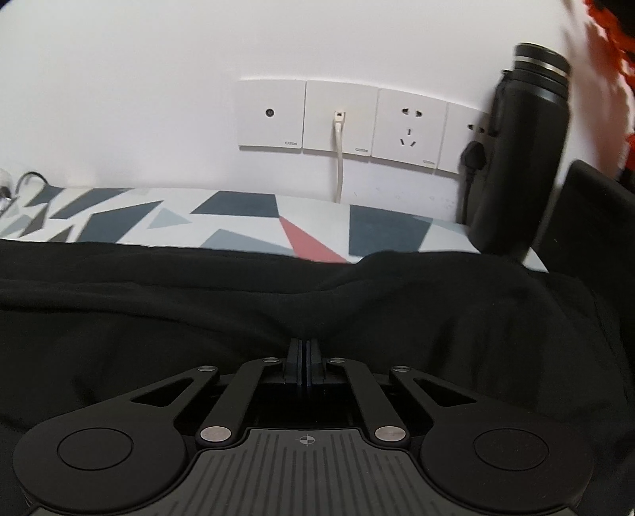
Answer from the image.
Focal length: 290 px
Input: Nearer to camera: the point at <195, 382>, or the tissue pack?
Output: Tissue pack not found
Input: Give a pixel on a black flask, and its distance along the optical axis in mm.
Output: <520, 159>, 224 millimetres
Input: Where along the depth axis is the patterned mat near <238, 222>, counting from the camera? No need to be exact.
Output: 317 millimetres
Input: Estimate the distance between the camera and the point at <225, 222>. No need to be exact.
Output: 318 millimetres
